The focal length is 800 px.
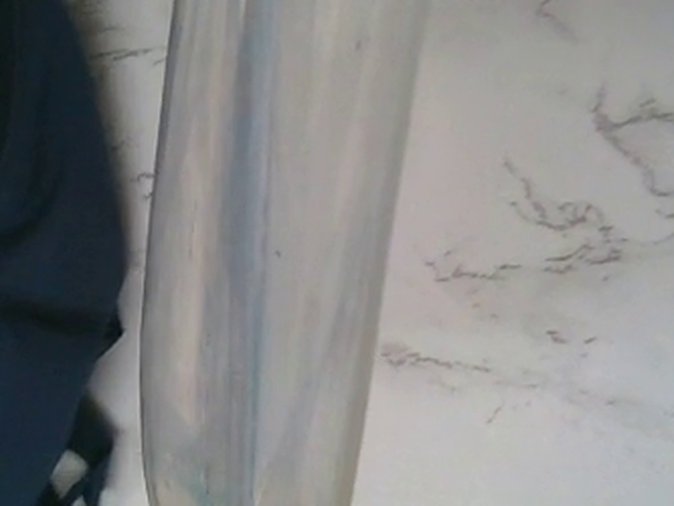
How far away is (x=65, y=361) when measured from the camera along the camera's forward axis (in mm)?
266

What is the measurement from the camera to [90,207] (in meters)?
0.263

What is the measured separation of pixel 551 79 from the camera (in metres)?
0.198

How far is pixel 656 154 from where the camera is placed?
0.188 meters

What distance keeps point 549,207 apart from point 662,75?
0.038 m

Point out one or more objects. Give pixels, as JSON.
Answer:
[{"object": "clear plastic pouch", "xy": [288, 183]}]

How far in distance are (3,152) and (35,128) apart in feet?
0.045

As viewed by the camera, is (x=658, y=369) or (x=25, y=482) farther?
(x=25, y=482)

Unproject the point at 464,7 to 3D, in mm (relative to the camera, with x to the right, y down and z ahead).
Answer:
(31, -61, 206)

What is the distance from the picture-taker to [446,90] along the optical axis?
0.211 m

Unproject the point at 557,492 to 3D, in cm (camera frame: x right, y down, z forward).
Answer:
(5.5, 6.0, 20.8)

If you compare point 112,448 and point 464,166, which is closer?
point 464,166

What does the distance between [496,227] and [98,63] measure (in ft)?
0.494

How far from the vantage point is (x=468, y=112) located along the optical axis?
0.209 metres

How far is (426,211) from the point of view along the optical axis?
21.7 cm

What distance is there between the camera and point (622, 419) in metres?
0.199

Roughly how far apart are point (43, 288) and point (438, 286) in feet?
0.423
